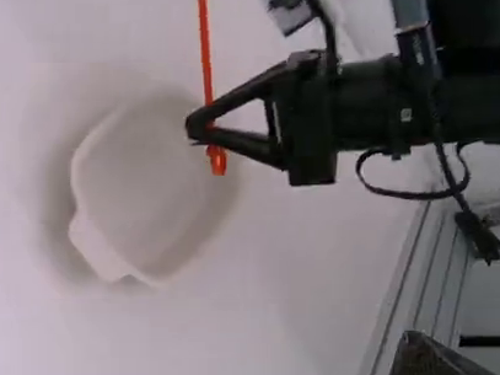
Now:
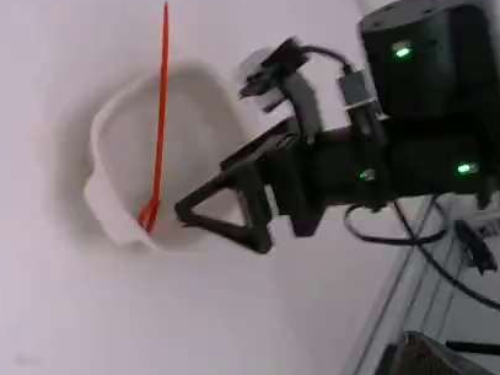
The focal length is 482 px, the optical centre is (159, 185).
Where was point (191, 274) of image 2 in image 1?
[187, 302]
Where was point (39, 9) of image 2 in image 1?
[8, 57]
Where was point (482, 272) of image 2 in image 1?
[489, 263]
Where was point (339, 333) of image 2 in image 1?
[348, 343]
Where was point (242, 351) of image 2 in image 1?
[249, 374]
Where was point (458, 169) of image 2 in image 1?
moved
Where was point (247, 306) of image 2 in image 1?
[249, 328]
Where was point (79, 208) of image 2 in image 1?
[66, 250]
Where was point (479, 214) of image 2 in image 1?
[480, 204]
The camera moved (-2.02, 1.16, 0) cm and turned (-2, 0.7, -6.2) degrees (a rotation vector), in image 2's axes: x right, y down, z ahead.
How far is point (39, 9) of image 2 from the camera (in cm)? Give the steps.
In image 1: (8, 57)
Lens distortion: small
Corrected for the turn = (8, 57) rotated by (2, -0.7, 6.2) degrees = (16, 22)
Parallax in x = 16 - 39 = -23 px
Pixels from centre = 16 - 159 = -143 px
Depth = (focal length * move right - pixels from centre * move ahead) / parallax = (482 * (-2.02) - (-143) * 0) / (-23) = (-973.64 - 0) / (-23) = -973.64 / (-23) = 42.3 cm
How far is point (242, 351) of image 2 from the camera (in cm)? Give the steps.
In image 1: (249, 374)
Lens distortion: small
Corrected for the turn = (249, 374) rotated by (2, -0.7, 6.2) degrees = (222, 363)
Parallax in x = 222 - 242 = -20 px
Pixels from centre = 222 - 159 = 63 px
Depth = (focal length * move right - pixels from centre * move ahead) / parallax = (482 * (-2.02) - 63 * 0) / (-20) = (-973.64 - 0) / (-20) = -973.64 / (-20) = 48.7 cm
